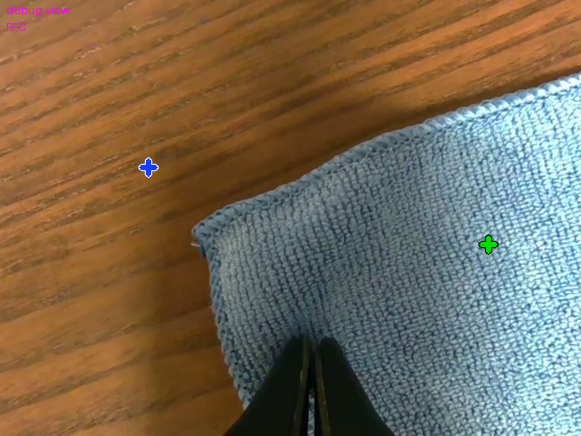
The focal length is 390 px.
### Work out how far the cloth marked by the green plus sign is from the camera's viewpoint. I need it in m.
0.092

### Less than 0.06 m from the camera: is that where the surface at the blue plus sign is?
No

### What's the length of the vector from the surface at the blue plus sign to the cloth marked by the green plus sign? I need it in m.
0.087

